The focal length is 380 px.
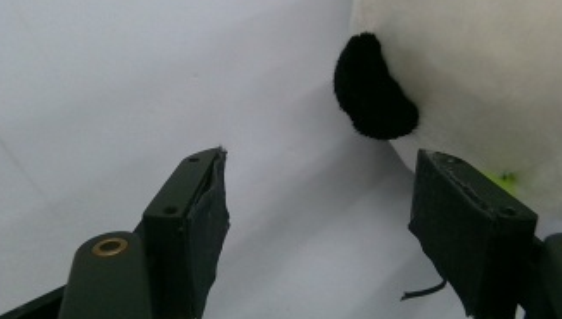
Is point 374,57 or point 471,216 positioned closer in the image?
point 471,216

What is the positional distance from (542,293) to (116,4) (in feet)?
0.689

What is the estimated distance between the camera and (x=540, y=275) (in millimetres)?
64

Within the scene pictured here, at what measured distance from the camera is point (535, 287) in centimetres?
6.6

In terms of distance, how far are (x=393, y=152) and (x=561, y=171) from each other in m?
0.074

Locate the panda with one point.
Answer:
[526,61]

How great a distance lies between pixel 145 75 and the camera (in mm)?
175

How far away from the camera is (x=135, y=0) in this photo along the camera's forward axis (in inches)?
7.74

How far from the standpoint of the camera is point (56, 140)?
150mm

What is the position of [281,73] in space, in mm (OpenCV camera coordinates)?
(1, -45, 197)

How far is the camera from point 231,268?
14.2cm

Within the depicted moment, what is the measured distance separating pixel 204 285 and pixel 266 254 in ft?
0.225

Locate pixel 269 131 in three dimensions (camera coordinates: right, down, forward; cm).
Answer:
(-0.5, -1.3, 17.7)

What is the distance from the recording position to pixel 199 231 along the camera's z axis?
79 millimetres

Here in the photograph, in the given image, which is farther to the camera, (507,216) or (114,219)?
(114,219)

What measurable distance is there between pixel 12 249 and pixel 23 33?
0.101 metres

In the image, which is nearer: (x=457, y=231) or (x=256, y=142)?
(x=457, y=231)

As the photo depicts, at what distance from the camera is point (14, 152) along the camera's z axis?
5.66 inches
